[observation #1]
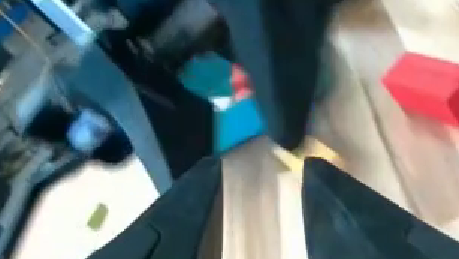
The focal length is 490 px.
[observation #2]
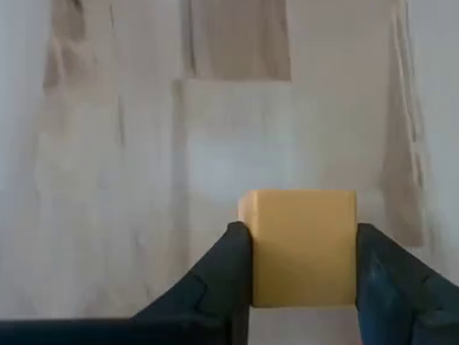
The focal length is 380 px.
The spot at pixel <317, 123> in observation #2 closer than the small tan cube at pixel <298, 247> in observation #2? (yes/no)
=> No.
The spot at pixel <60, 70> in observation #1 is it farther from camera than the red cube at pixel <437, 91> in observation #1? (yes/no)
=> No.
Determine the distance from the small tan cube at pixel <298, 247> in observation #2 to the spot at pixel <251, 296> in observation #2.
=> 16 mm
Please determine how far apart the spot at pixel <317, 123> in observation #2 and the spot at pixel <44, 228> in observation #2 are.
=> About 95 mm.
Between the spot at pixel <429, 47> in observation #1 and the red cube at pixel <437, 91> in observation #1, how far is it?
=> About 86 mm, straight-line.
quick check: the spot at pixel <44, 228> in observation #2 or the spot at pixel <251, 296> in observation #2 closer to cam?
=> Looks like the spot at pixel <251, 296> in observation #2.
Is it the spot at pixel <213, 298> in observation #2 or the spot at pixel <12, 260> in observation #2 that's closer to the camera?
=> It's the spot at pixel <213, 298> in observation #2.
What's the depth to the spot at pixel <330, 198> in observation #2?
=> Around 96 mm.
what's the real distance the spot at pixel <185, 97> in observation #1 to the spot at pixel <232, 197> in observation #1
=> About 248 mm, straight-line.
